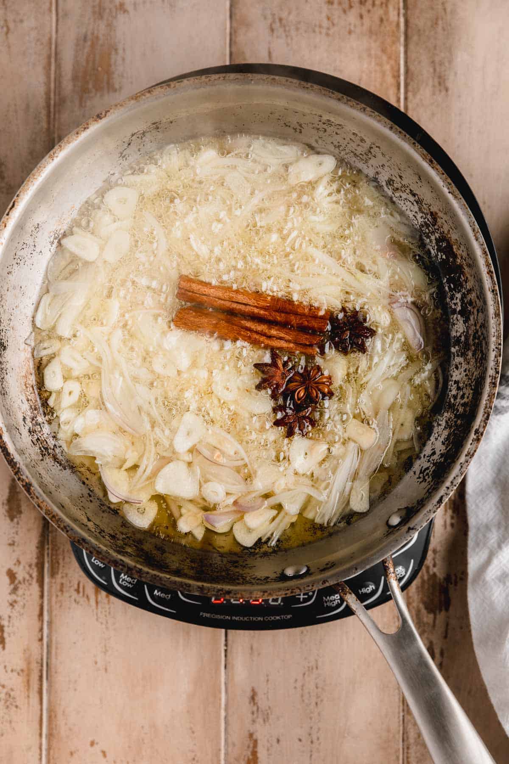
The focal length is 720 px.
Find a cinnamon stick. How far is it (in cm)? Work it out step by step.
Position in the image: (254, 311)
Endpoints: (176, 294), (326, 328)
Span in pixels = sqrt((326 - 176)**2 + (328 - 294)**2) = 154 px
True span ~ 8.4 cm
Distance from the camera = focal length * true span / span in pixels = 720 * 8.4 / 154 = 39.3 cm
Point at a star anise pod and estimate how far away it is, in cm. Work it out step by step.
Position in the image: (347, 332)
Endpoints: (321, 343), (366, 324)
Span in pixels = sqrt((366 - 321)**2 + (343 - 324)**2) = 49 px
True span ~ 2.7 cm
Distance from the camera = focal length * true span / span in pixels = 720 * 2.7 / 49 = 39.7 cm
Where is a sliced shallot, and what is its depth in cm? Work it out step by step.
Position in the image: (410, 323)
Endpoints: (399, 299), (421, 349)
Span in pixels = sqrt((421 - 399)**2 + (349 - 299)**2) = 55 px
True span ~ 3.0 cm
Distance from the camera = focal length * true span / span in pixels = 720 * 3.0 / 55 = 39.3 cm
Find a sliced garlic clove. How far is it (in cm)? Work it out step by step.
Position in the image: (311, 168)
Endpoints: (288, 177), (334, 159)
Span in pixels = sqrt((334 - 288)**2 + (177 - 159)**2) = 49 px
True span ~ 2.7 cm
Distance from the camera = focal length * true span / span in pixels = 720 * 2.7 / 49 = 39.7 cm
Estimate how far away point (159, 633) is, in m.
0.441
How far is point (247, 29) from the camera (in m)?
0.433
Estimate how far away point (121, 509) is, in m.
0.406
